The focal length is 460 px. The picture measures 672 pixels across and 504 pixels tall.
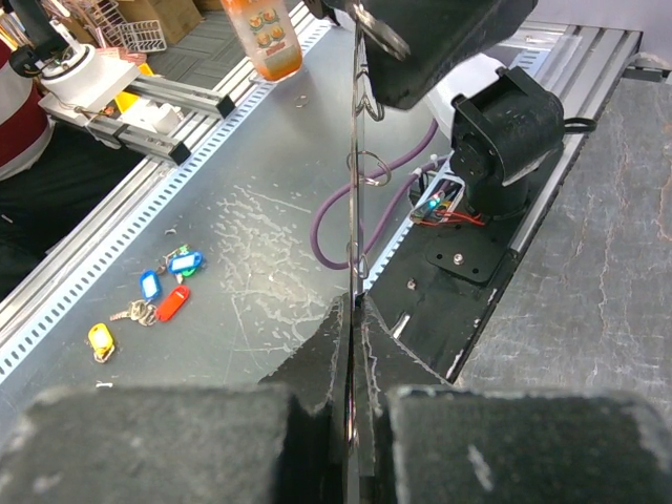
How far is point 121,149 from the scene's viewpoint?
0.833 meters

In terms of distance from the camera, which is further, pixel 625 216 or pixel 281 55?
pixel 281 55

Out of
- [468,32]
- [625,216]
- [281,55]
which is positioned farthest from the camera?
[281,55]

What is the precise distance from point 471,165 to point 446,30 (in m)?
0.253

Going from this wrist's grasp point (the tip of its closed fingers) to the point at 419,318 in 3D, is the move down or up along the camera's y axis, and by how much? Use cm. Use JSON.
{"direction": "down", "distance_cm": 4.7}

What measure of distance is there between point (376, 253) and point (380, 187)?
95 mm

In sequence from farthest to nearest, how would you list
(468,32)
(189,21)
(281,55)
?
1. (189,21)
2. (281,55)
3. (468,32)

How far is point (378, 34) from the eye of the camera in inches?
5.84

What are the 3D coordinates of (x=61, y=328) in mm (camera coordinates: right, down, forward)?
(-346, 96, 587)

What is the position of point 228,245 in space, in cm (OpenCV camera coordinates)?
(-13.3, -0.8, 57.2)

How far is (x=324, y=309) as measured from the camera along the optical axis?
1.560 feet

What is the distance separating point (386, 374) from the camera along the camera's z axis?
0.082 metres

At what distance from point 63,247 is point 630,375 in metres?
0.720

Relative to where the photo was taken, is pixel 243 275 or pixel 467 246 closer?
pixel 467 246

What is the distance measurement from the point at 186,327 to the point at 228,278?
0.071 metres

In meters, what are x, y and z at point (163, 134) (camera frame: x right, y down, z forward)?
(-0.281, -0.191, 0.754)

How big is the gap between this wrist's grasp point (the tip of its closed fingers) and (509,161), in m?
0.260

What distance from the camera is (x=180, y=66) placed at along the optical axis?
8.391ft

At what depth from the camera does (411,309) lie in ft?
1.449

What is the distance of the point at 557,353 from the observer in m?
0.379

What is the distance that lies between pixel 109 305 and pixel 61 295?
0.303 feet

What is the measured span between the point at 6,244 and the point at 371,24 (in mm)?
801

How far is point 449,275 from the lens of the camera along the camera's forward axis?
1.474 feet

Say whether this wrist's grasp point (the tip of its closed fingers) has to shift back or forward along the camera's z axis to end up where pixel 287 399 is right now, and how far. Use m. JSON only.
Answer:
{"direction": "back", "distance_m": 0.114}

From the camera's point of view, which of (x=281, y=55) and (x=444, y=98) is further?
(x=281, y=55)

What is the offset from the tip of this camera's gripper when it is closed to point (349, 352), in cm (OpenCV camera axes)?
(-0.3, 0.4, -5.2)

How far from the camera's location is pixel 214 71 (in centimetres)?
240.4
